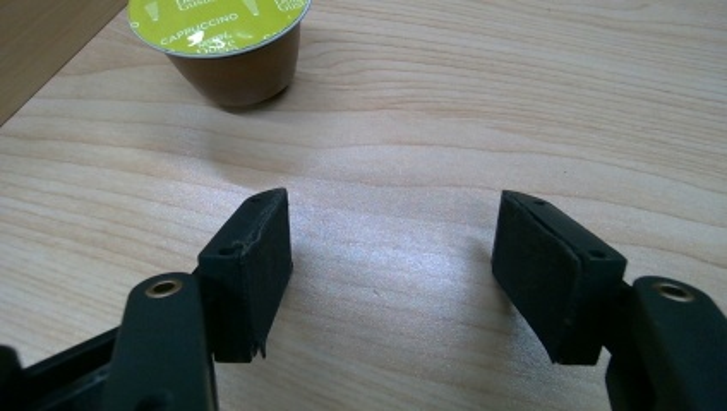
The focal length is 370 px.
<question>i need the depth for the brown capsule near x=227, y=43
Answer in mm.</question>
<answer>Approx. 100mm.</answer>
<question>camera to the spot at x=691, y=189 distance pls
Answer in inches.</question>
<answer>Approx. 4.8in.</answer>
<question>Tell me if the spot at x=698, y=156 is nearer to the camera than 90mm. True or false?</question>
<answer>False.</answer>
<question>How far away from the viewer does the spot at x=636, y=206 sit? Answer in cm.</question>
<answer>Approx. 11.8cm.</answer>
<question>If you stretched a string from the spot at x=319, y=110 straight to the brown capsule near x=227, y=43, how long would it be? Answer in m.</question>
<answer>Approx. 0.042m.</answer>
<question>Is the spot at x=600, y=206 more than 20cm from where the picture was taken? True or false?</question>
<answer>False.</answer>
